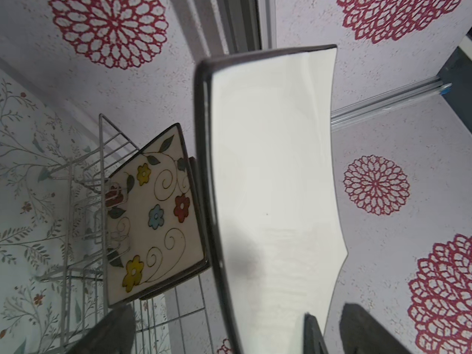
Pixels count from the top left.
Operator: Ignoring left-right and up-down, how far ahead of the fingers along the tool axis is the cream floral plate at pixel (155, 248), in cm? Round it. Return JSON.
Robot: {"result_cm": 22}
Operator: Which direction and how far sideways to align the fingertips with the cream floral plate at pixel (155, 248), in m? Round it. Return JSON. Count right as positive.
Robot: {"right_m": -0.12}
